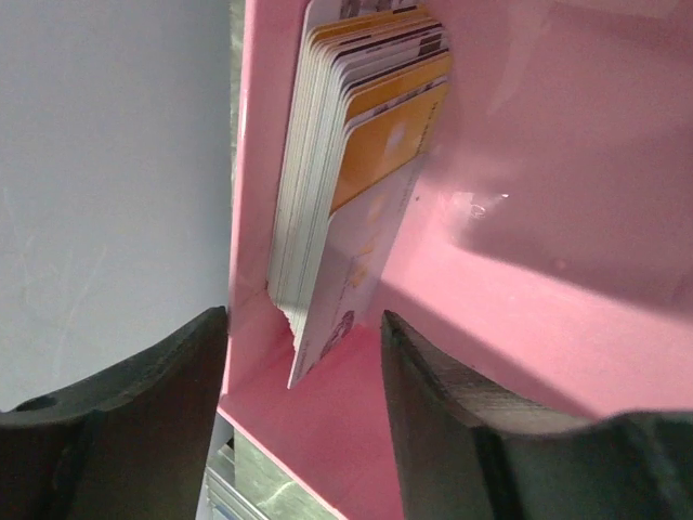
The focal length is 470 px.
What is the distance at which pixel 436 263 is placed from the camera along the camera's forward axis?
179mm

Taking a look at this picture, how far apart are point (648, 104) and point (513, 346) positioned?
0.300ft

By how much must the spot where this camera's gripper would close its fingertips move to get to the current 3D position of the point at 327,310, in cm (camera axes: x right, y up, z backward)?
(0.7, 0.1, -1.5)

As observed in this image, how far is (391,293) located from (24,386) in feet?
0.61

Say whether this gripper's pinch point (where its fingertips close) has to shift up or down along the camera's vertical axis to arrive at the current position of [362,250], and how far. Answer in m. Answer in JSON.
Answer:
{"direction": "up", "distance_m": 0.021}

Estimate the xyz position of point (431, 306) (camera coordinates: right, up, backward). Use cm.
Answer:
(3.4, -1.8, -19.0)

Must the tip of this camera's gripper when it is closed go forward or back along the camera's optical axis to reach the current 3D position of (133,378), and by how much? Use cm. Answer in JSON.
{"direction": "back", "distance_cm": 6.2}

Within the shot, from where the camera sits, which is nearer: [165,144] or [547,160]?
[547,160]

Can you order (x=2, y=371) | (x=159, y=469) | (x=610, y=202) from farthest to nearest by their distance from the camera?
(x=2, y=371) → (x=610, y=202) → (x=159, y=469)

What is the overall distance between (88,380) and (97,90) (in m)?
0.14

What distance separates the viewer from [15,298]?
7.71 inches

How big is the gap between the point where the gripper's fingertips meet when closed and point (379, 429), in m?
0.07

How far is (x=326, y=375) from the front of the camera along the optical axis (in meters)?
0.20

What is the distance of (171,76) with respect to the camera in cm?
21.0

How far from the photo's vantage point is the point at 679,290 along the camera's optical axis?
13.5cm

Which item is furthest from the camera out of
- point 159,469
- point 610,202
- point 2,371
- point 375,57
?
point 2,371

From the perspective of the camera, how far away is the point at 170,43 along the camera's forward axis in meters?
0.20

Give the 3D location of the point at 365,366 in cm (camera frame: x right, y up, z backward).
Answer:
(0.8, -4.6, -20.4)

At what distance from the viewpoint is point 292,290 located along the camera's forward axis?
0.15 metres

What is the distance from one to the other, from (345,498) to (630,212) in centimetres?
12.7

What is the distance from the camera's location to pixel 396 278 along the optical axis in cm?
19.4

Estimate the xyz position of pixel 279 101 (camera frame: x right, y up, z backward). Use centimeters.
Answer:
(-1.6, 3.8, -11.0)

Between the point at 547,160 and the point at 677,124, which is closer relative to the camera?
the point at 677,124

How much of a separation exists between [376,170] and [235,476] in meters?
0.38

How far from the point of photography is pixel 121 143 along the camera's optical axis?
8.08 inches

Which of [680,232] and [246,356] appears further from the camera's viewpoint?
[246,356]

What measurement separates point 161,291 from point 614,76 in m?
0.24
